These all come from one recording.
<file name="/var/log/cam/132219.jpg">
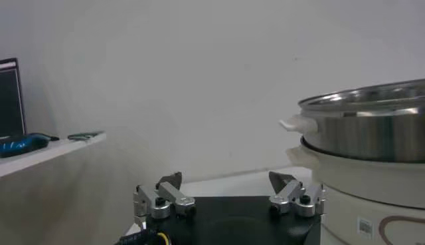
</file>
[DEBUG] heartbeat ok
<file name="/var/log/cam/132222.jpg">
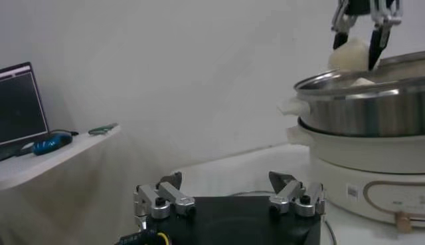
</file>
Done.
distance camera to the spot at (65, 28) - 706 millimeters
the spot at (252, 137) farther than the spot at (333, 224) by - 384 millimeters
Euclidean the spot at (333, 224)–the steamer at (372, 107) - 202 millimeters
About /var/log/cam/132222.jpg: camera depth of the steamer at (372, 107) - 288 millimeters
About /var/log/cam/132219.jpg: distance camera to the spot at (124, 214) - 747 millimeters
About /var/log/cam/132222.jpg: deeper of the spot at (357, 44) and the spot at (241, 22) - The spot at (241, 22)
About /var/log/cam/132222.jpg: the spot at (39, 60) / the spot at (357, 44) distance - 922 millimeters
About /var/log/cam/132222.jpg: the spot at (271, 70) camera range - 687 millimeters
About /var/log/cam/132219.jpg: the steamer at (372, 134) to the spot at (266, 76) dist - 419 millimeters
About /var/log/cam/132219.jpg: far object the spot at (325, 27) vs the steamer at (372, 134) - The spot at (325, 27)
